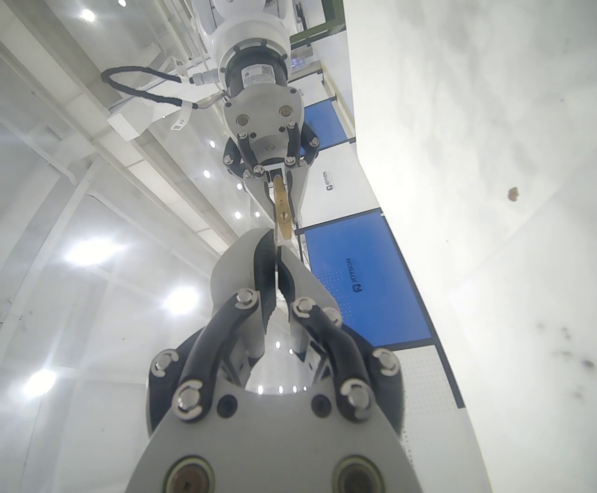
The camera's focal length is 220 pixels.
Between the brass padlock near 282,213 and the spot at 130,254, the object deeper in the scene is the spot at 130,254.
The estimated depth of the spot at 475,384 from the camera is 310mm.
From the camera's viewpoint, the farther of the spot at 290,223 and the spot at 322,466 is the spot at 290,223.
